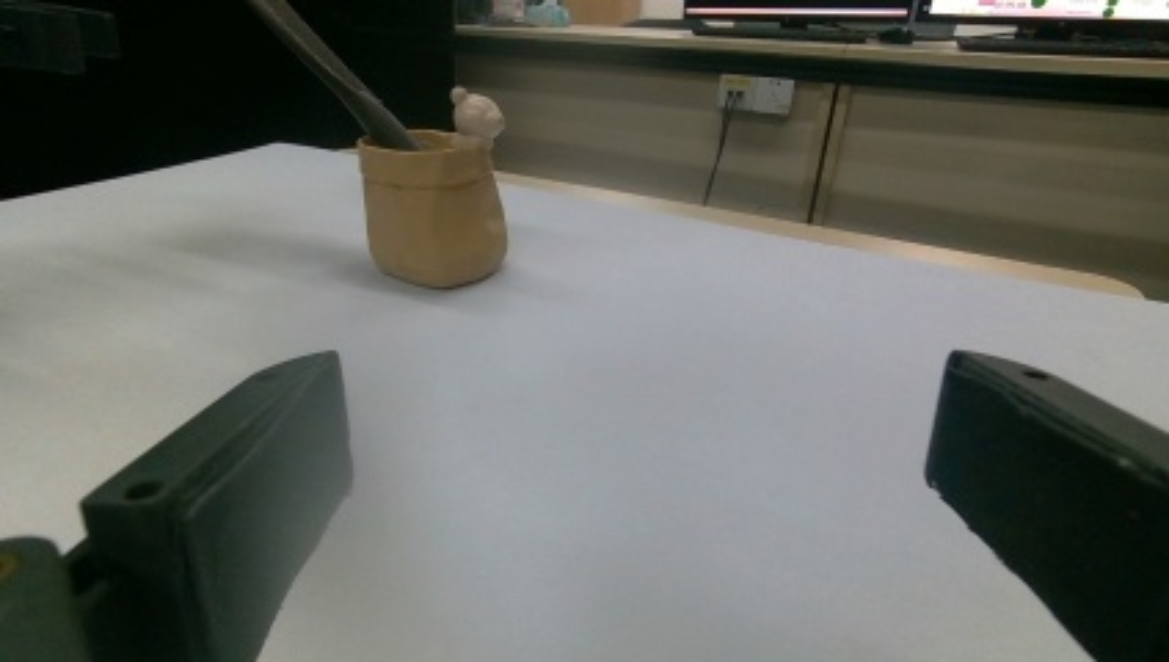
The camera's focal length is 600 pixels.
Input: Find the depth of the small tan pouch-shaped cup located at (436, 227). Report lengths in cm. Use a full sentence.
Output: The camera is separated from the small tan pouch-shaped cup located at (436, 227) by 33.0 centimetres.
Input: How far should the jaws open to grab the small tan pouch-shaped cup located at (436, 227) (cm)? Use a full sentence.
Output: The span of the small tan pouch-shaped cup located at (436, 227) from edge to edge is 7.6 centimetres.
